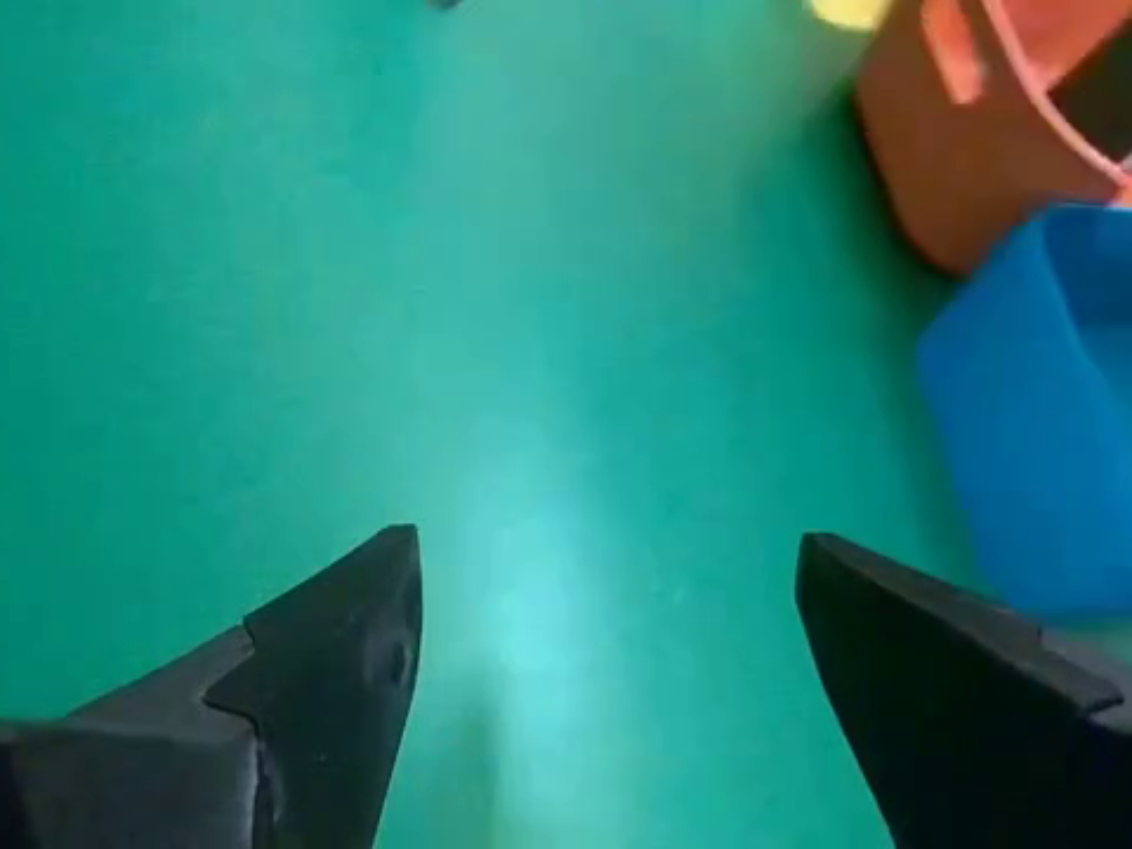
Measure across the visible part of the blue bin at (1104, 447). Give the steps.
True span: about 12.6 cm
Edge pixels: (1104, 208), (1104, 614)
Apparent span = 614 - 208 = 406 px
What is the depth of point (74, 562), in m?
0.193
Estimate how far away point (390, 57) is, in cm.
28.3
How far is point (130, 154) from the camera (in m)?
0.241
